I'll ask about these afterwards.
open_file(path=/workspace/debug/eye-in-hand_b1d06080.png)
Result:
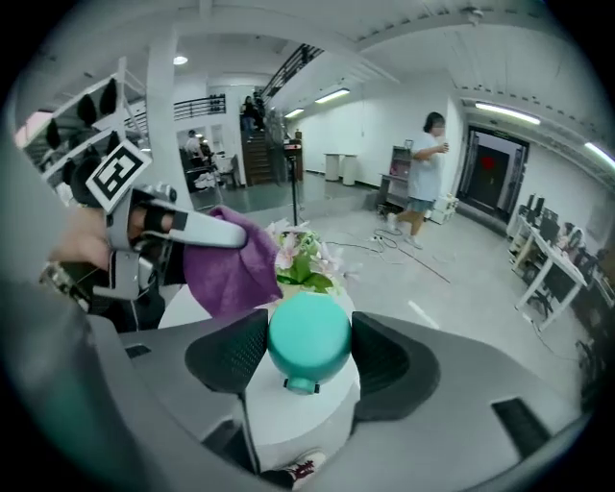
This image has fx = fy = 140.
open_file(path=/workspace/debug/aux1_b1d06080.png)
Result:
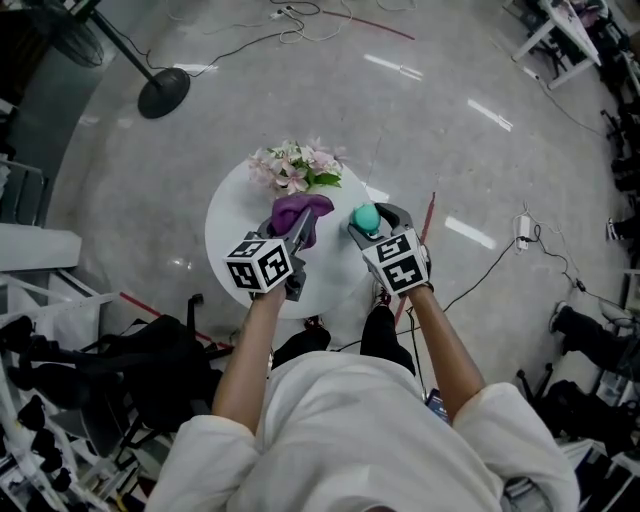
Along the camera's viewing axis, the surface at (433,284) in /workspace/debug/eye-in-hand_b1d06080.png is 115.0cm out.
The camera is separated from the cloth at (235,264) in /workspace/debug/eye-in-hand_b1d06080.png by 14.1cm.
